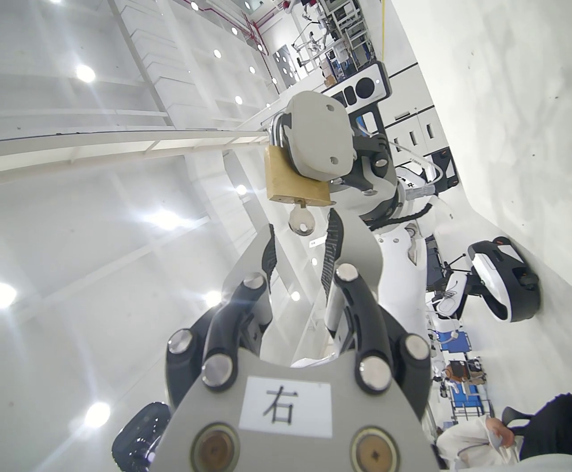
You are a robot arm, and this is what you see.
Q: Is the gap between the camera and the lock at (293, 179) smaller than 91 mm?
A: no
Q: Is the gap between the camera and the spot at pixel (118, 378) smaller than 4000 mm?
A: yes
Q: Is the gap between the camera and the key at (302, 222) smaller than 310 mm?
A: yes
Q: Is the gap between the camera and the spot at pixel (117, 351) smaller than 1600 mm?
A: no
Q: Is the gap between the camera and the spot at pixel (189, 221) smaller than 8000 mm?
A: yes
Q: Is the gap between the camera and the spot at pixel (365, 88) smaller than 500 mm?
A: yes
